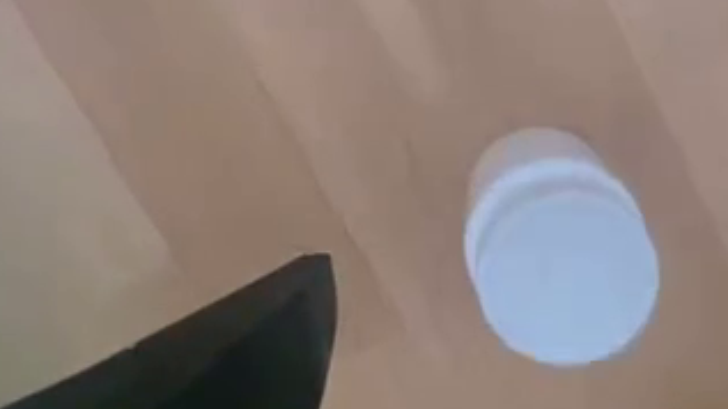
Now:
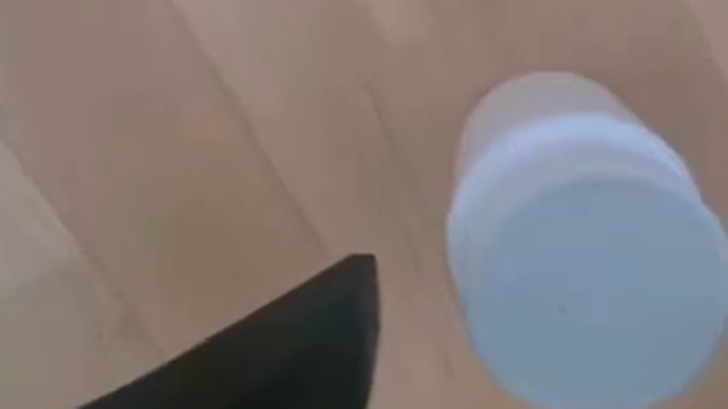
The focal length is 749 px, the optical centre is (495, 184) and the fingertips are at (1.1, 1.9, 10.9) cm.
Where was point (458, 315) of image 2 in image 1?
[474, 304]
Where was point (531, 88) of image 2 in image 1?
[527, 140]
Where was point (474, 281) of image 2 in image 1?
[485, 277]
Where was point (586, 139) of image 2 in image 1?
[561, 175]
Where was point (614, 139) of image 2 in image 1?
[579, 175]
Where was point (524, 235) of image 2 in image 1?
[519, 238]
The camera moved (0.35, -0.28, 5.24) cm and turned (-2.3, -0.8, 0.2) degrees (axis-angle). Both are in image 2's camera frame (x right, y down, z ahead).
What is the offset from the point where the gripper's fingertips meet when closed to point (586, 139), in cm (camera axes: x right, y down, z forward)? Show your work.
In image 1: (561, 175)
Lens distortion: small, but there's too little parallax to triangulate reliably
Depth by eye ≈ 10.1 cm
Right of the camera = (x - centre x) * depth / focal length = (586 - 495) * 10.1 / 749 = 1.2 cm
Down from the camera = (y - centre y) * depth / focal length = (139 - 184) * 10.1 / 749 = -0.6 cm
Offset = (right, down, depth) - fingertips = (1.2, -0.6, 10.1) - (1.1, 1.9, 10.9) = (0.1, -2.5, -0.8) cm
Between the fingers? no
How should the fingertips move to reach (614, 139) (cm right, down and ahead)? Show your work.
In image 1: (579, 175)
Lens distortion: small
Without the rotation = (579, 175) rotated by (2.3, 0.8, -0.2) degrees = (590, 145)
Shift in x = 590 - 614 = -24 px
Pixels from centre = 590 - 495 = 95 px
Depth = (focal length * move right - pixels from centre * move ahead) / shift = (749 * 0.35 - 95 * 5.24) / (-24) = (262.15 - 497.8) / (-24) = -235.65 / (-24) = 9.8 cm
Right of the camera = (x - centre x) * depth / focal length = (614 - 495) * 9.8 / 749 = 1.6 cm
Down from the camera = (y - centre y) * depth / focal length = (139 - 184) * 9.8 / 749 = -0.6 cm
Offset = (right, down, depth) - fingertips = (1.6, -0.6, 9.8) - (1.1, 1.9, 10.9) = (0.5, -2.5, -1.1) cm
Between the fingers? no
